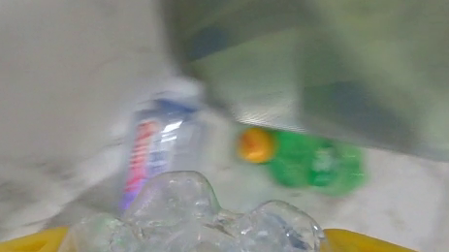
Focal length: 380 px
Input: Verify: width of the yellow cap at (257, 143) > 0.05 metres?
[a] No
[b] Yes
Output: [a] No
